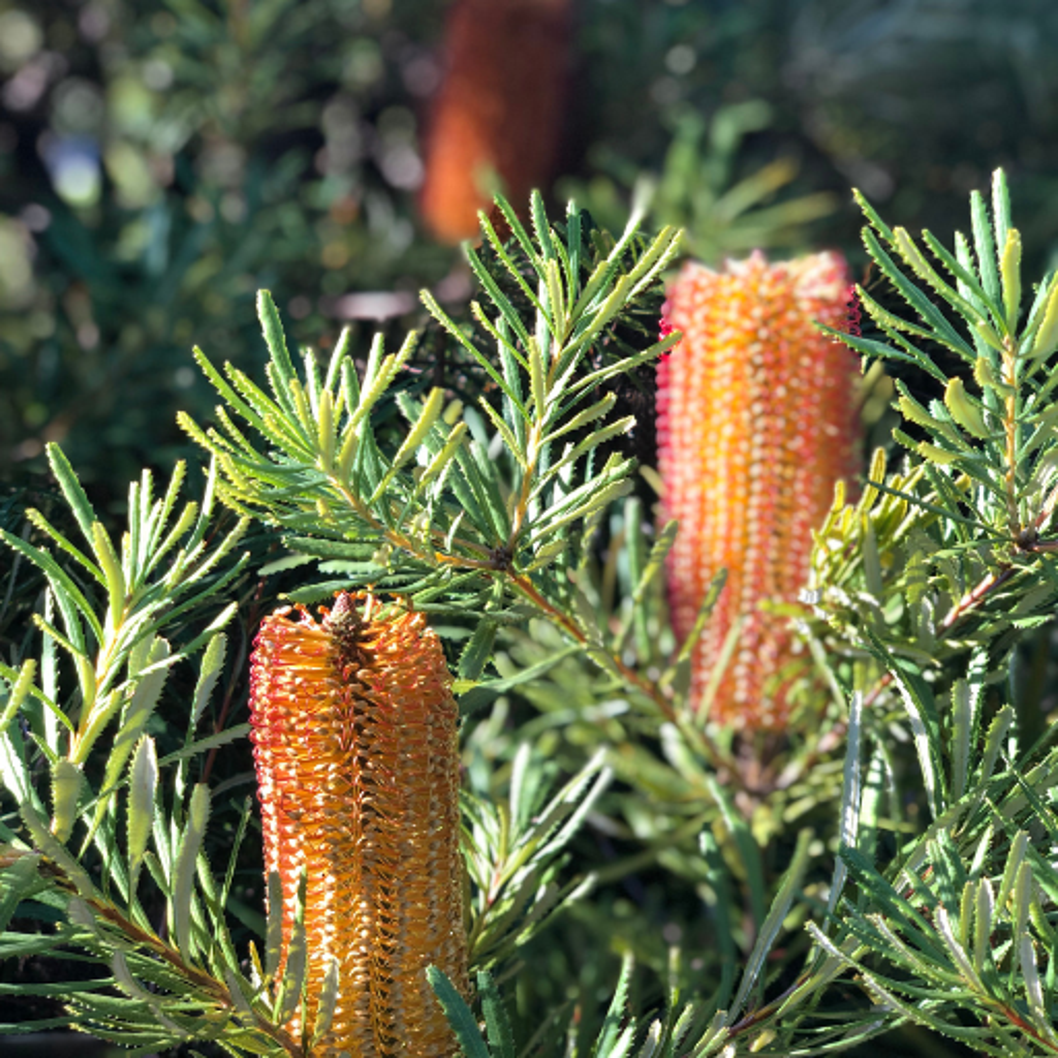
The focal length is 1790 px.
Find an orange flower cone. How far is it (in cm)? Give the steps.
Pixel: (753, 457)
Edge pixels: (732, 726), (765, 259)
Apparent size = sqrt((765 - 732)^2 + (726 - 259)^2) = 468 px
True size ≈ 16.0 cm
Depth = focal length * true size / apparent size = 1790 * 16.0 / 468 = 61.2 cm
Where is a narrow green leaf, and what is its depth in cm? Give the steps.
Pixel: (189, 866)
Edge pixels: (184, 957), (199, 784)
Apparent size = sqrt((199 - 184)^2 + (957 - 784)^2) = 174 px
True size ≈ 4.2 cm
Depth = focal length * true size / apparent size = 1790 * 4.2 / 174 = 43.2 cm
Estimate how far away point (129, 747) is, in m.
0.438
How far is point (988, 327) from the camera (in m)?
0.432
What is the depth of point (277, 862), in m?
0.477
